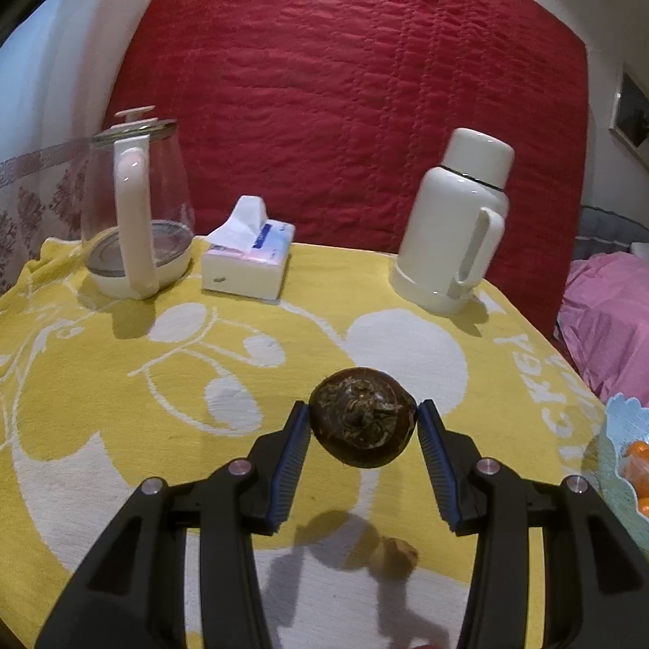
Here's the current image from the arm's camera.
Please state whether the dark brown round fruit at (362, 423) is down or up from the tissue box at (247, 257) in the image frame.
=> down
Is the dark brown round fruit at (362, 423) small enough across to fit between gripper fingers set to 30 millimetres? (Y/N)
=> N
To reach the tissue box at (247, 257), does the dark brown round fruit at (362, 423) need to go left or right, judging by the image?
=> left
